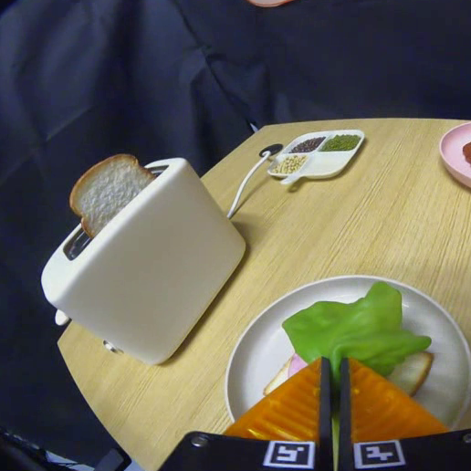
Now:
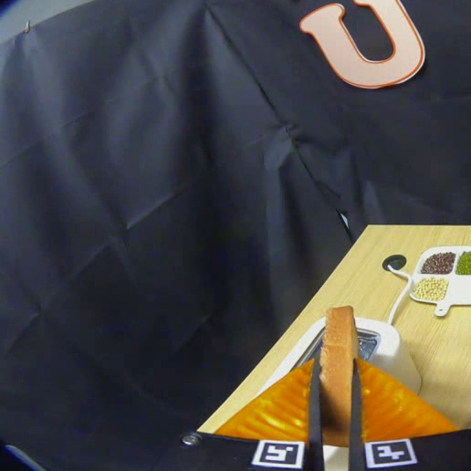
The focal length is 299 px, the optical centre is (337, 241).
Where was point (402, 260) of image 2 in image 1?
[279, 148]
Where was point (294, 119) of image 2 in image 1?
[209, 41]
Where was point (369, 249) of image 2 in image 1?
[255, 142]
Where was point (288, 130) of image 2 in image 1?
[203, 50]
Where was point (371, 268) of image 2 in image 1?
[249, 156]
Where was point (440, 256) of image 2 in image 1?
[312, 140]
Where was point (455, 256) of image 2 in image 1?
[325, 139]
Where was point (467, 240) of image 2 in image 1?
[345, 127]
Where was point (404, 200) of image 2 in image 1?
[308, 110]
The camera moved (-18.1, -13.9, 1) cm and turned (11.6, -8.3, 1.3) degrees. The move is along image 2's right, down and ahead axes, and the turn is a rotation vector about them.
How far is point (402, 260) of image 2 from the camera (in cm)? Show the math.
Same point in image 1: (279, 148)
Lens distortion: too large to triangulate
Depth by eye ≈ 63.6 cm
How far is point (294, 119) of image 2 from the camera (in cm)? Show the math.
Same point in image 1: (209, 41)
Lens distortion: too large to triangulate
Depth by eye ≈ 87.3 cm
